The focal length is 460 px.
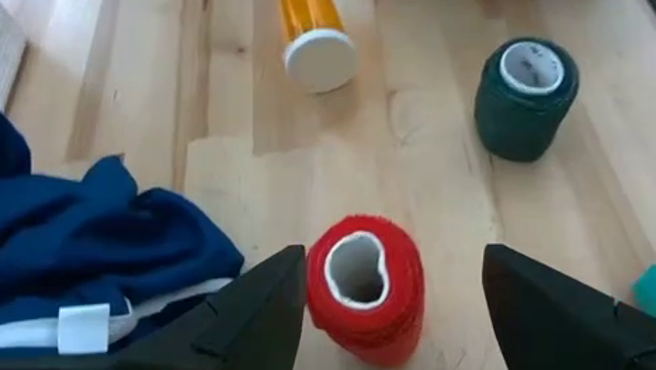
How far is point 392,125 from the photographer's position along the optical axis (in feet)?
0.925

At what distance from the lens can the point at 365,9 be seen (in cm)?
33.6

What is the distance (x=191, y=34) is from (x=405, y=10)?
0.538 ft

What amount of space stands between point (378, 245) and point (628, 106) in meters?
0.216

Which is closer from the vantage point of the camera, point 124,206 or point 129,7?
point 124,206

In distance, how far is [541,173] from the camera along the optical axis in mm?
249

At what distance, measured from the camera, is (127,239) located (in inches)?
7.78

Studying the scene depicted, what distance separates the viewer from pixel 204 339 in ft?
0.207

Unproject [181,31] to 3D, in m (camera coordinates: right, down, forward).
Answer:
(-0.113, -0.119, 0.359)

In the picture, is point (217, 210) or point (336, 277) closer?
point (336, 277)

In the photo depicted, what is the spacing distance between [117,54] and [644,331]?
0.382 m

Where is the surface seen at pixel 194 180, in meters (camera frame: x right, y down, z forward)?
(-0.083, -0.003, 0.289)

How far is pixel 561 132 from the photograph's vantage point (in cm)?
25.9

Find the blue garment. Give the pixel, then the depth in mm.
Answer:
(37,262), 176 mm

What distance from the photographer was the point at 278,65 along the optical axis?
0.323 metres

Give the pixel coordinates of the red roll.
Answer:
[364, 286]

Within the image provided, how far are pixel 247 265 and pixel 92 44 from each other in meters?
0.240

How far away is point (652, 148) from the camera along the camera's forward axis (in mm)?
244

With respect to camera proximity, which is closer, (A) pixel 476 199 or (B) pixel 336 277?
(B) pixel 336 277

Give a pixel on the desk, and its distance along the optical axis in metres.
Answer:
(423, 135), 0.275 metres
